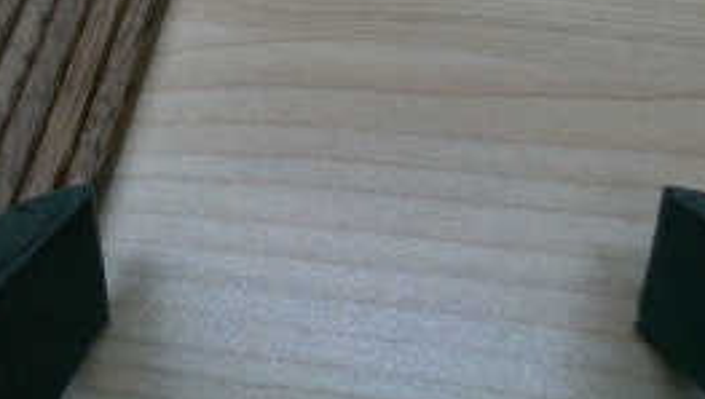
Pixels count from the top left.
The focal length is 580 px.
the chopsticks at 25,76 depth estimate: 4.3 inches
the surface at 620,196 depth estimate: 4.4 inches
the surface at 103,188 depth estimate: 4.1 inches
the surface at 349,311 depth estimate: 3.9 inches
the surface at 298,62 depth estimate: 4.7 inches
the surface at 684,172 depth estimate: 4.5 inches
